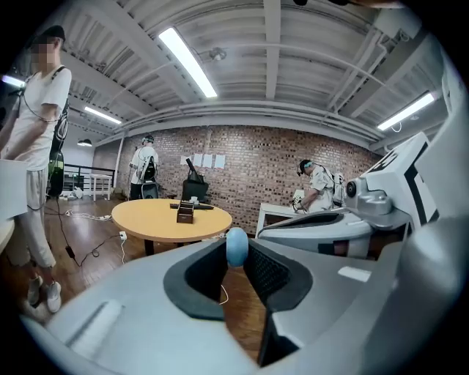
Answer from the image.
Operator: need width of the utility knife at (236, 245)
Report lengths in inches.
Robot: 0.8 in.
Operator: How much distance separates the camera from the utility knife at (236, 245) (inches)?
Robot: 3.6 in.
